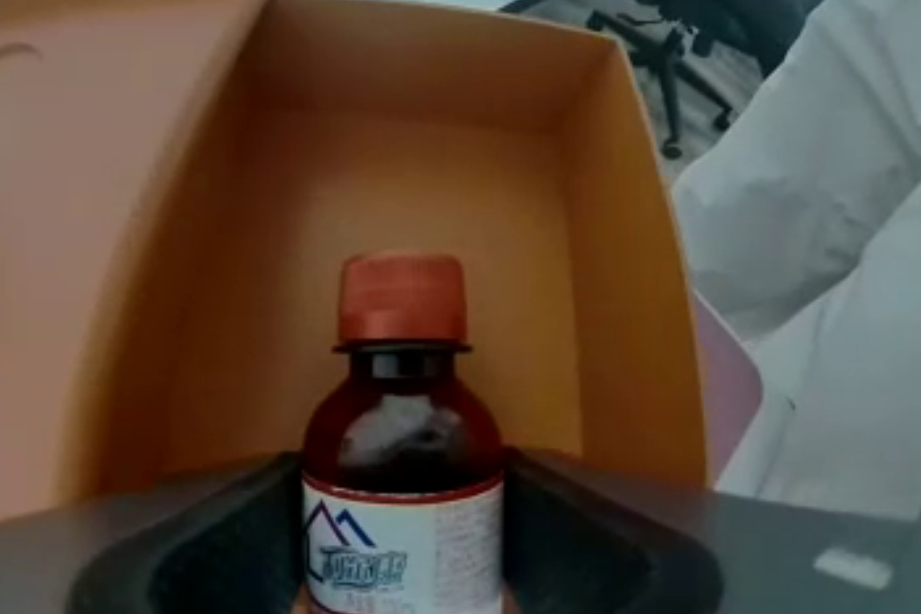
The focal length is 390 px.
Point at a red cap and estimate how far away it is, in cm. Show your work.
Position in the image: (394, 295)
Opposite edges: (402, 253), (402, 339)
Span in the image = 339 - 253 = 86 px
Real span ≈ 1.8 cm
Distance from the camera = focal length × real span / span in the image = 390 × 1.8 / 86 = 8.2 cm
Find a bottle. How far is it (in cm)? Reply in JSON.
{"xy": [400, 512], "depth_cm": 7.1}
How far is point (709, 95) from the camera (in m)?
1.106
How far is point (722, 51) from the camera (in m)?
1.280
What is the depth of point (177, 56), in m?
0.098
